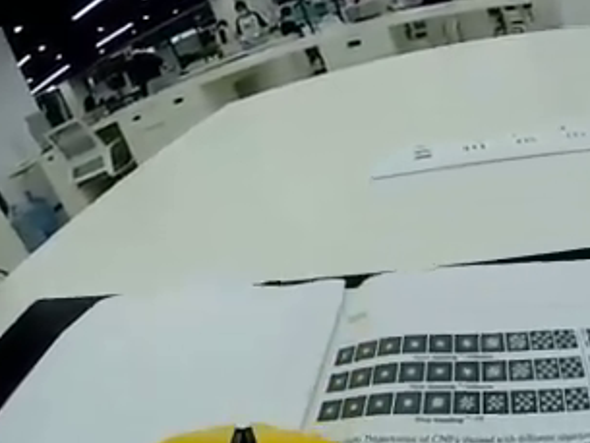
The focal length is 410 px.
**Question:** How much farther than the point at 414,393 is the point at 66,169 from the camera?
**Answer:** 2.825m farther.

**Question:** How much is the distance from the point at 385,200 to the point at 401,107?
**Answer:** Best guess: 0.226m.

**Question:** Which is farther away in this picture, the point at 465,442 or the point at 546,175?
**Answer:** The point at 546,175 is deeper.

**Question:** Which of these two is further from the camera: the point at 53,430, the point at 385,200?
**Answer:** The point at 385,200 is further away.

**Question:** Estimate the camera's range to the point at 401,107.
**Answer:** About 0.450m from the camera.

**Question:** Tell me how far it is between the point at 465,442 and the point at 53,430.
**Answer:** That's roughly 0.186m.

